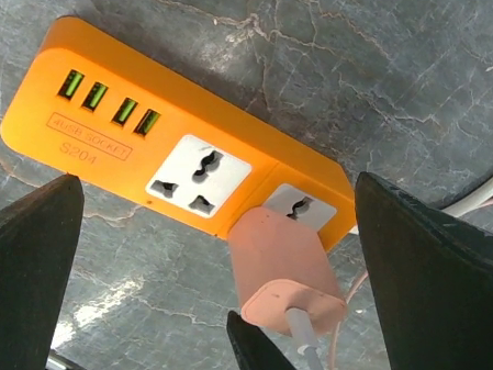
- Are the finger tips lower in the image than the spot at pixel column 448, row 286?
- no
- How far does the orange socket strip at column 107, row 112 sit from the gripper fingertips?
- 55 mm
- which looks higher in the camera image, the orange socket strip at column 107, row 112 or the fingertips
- the orange socket strip at column 107, row 112
